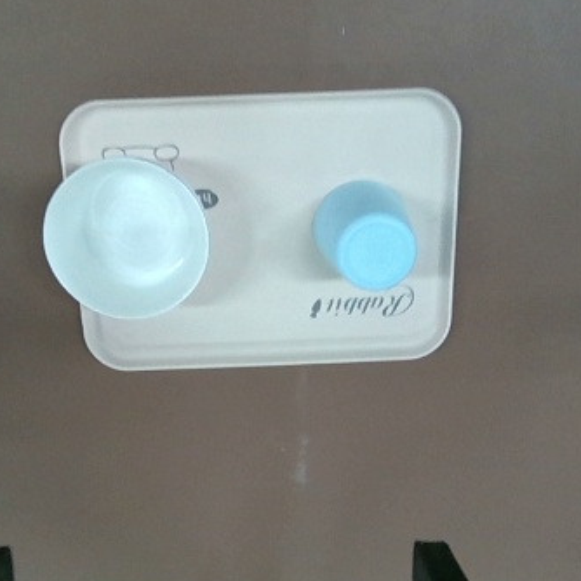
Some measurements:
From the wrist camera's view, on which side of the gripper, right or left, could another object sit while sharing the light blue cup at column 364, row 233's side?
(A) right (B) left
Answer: A
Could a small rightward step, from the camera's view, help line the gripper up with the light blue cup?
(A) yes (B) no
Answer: A
